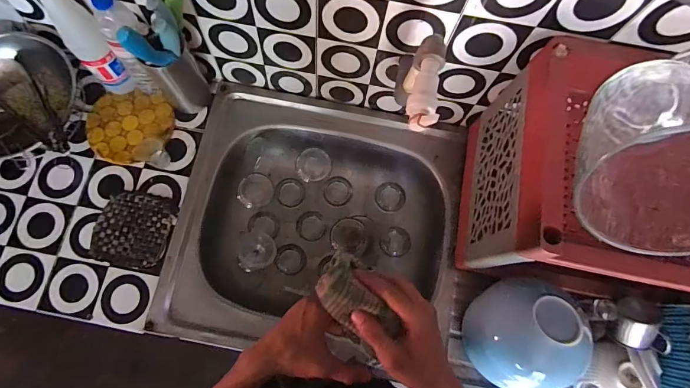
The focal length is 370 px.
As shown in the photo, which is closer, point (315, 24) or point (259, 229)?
point (315, 24)

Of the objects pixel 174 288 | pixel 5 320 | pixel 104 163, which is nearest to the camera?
pixel 174 288

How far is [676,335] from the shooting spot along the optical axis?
0.618 meters

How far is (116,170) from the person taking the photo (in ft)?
2.305

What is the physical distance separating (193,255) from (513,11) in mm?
635

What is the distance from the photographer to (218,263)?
0.711 metres

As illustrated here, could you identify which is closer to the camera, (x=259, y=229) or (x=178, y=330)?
(x=178, y=330)

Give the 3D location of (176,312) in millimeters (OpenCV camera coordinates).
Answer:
(-297, 209, 630)

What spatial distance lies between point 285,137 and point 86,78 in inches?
16.71

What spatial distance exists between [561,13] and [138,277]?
0.773 meters

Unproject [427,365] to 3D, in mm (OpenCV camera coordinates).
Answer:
(81, 171, 365)

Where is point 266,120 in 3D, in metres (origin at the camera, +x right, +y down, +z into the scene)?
(-0.166, -0.153, 0.766)

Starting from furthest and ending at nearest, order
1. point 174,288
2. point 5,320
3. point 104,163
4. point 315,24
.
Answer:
point 5,320 > point 104,163 > point 174,288 > point 315,24

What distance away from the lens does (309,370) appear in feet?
1.242

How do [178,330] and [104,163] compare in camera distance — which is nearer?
[178,330]

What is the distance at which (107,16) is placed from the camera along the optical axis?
1.915 ft

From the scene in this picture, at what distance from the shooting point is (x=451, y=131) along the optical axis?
0.780 m

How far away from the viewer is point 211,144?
73.4 centimetres

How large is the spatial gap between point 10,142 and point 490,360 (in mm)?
927

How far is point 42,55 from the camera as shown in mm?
683

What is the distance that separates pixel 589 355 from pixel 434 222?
0.345m

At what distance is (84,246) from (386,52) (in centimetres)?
64.2

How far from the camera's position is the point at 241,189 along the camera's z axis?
696 mm
